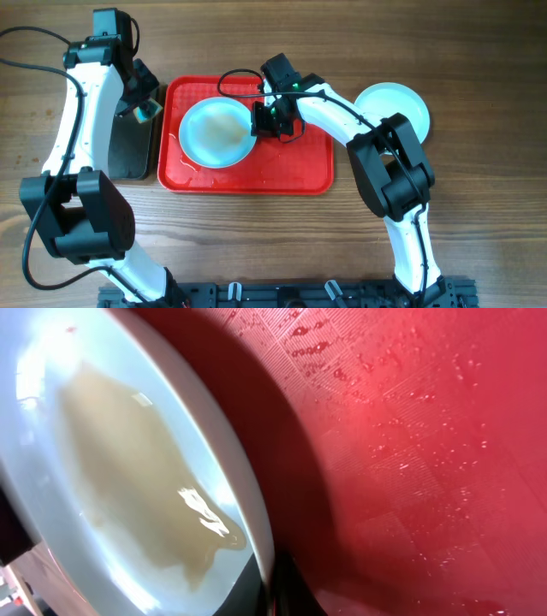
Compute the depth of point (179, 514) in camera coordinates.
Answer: About 0.113 metres
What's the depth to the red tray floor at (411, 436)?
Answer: About 0.059 metres
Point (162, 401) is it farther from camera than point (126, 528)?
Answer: No
